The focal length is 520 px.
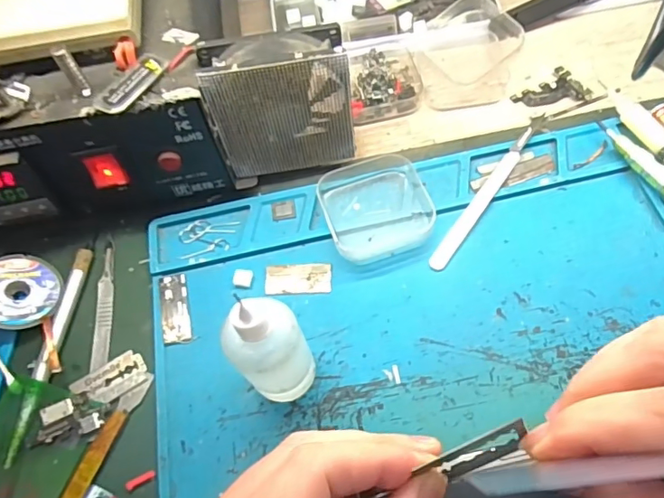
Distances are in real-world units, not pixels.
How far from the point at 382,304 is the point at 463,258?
57 mm

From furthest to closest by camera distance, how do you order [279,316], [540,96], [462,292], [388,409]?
1. [540,96]
2. [462,292]
3. [388,409]
4. [279,316]

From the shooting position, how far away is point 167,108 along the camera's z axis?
282 millimetres

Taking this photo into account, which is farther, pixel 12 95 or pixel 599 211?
pixel 599 211

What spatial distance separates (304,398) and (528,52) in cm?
30.6

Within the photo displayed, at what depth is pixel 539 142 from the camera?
34.0 cm

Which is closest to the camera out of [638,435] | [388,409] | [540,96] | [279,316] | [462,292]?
[638,435]

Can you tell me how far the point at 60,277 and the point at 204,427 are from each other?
0.133 meters

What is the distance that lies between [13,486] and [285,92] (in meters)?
0.249

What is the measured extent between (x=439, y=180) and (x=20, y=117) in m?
0.231

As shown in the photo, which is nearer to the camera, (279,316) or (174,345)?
(279,316)

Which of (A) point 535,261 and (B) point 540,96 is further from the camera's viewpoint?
(B) point 540,96

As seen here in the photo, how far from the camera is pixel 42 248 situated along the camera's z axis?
0.341 meters

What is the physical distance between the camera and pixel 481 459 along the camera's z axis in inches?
6.71

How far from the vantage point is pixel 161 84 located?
285 millimetres

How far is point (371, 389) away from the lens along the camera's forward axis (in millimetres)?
273

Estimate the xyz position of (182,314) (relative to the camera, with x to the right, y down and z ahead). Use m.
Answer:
(-0.086, 0.039, 0.310)

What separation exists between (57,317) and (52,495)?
0.321ft

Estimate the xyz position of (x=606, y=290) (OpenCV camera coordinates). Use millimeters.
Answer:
(157, 24, 284)

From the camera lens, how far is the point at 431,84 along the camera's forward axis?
0.381 meters

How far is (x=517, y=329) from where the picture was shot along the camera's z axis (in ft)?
0.917

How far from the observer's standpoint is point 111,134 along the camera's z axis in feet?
0.953

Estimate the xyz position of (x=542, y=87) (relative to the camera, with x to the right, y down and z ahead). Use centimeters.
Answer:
(15.3, -11.7, 37.5)
